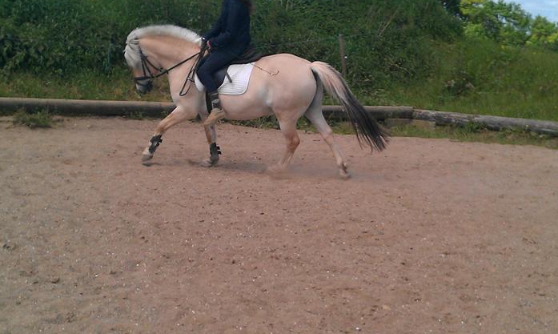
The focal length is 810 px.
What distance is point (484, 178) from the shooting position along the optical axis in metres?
9.60

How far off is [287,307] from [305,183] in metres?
3.20

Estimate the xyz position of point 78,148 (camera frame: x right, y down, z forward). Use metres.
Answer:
(-2.48, -0.23, 10.09)

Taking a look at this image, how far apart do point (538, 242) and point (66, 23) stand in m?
9.72

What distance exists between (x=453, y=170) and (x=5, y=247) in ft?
18.5

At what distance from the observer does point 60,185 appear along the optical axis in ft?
26.7

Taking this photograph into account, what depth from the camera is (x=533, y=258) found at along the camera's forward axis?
22.5 feet

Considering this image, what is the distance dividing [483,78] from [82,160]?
9.26 metres

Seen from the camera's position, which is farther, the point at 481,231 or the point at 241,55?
the point at 241,55

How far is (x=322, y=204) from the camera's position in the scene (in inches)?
309

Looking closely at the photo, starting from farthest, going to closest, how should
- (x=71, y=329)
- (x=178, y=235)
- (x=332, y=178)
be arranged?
(x=332, y=178)
(x=178, y=235)
(x=71, y=329)

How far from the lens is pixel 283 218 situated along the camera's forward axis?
7.40 meters

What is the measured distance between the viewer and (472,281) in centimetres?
632

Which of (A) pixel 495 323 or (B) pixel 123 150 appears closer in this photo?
(A) pixel 495 323

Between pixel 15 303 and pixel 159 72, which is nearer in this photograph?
pixel 15 303

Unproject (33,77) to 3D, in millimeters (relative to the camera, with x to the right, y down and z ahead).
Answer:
(-3985, -1452, 13252)

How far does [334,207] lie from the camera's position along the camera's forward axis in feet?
25.5

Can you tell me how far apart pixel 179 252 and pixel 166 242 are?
0.76ft

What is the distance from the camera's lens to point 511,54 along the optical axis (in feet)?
56.1

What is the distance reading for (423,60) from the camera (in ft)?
54.6

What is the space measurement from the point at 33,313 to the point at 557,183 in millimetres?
6427

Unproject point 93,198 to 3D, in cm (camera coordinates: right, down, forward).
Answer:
(-177, 30, 774)

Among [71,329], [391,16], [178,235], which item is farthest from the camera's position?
[391,16]
